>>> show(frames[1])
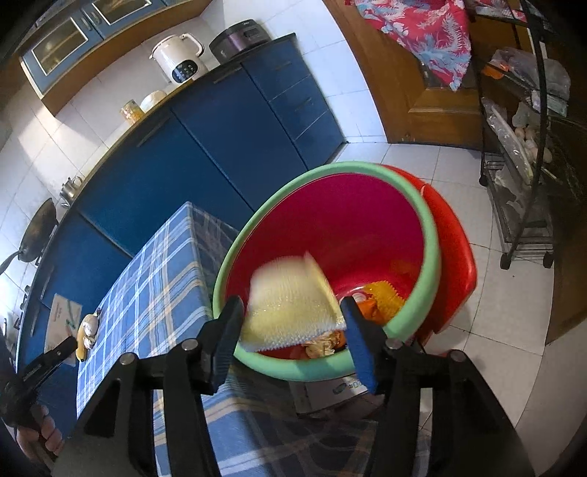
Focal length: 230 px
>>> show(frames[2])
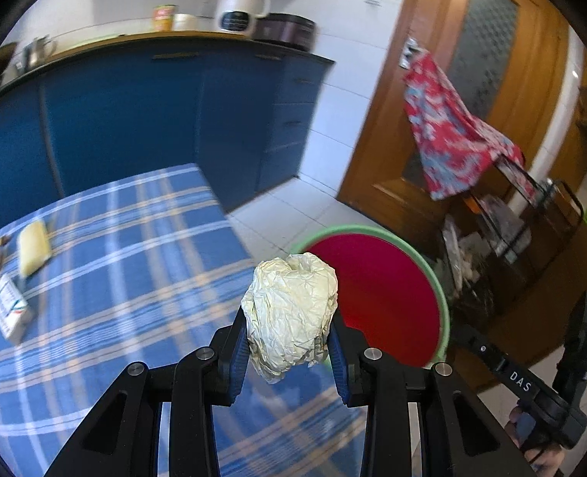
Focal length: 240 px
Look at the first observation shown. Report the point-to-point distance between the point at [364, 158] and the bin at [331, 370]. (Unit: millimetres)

1222 mm

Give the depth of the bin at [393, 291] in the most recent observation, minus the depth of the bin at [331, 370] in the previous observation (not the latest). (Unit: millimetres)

252 mm

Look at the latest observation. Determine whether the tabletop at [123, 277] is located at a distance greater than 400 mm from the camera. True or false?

False

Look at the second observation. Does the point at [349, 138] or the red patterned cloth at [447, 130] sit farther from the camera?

The point at [349, 138]

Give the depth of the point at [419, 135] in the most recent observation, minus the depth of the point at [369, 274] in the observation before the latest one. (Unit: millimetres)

438 mm

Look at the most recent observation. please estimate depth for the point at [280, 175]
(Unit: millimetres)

1338 mm

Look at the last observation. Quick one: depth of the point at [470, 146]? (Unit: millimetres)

625 mm

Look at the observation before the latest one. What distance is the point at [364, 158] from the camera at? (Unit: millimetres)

1154 mm

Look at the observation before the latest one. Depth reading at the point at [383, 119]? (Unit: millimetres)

1000 mm

